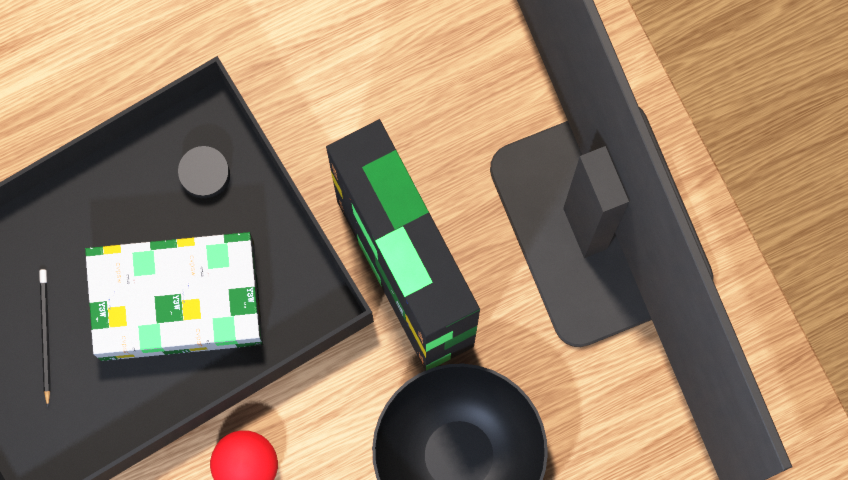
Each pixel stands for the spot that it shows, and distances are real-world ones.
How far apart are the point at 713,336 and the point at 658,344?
0.417m

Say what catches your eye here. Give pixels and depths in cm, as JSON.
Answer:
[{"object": "monitor", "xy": [626, 238], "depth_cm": 229.9}]

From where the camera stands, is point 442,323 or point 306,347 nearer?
point 442,323

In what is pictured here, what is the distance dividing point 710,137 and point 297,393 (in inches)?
44.58

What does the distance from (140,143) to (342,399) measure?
333mm

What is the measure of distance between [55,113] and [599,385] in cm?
61.9

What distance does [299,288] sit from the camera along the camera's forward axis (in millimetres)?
2450

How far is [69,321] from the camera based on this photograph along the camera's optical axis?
244.5 centimetres

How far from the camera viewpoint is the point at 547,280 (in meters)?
2.444

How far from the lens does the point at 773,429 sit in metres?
1.953

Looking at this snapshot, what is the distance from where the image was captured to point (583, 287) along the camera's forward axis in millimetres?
2443

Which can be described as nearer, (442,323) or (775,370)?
(442,323)

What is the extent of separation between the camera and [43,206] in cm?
246.4

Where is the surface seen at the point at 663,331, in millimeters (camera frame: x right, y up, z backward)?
(226, -87, -2299)

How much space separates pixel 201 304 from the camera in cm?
238.7

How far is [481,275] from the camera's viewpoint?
8.055ft

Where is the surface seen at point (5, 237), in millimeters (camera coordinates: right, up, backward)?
(-423, 3, -2459)

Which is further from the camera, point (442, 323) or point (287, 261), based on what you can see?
point (287, 261)
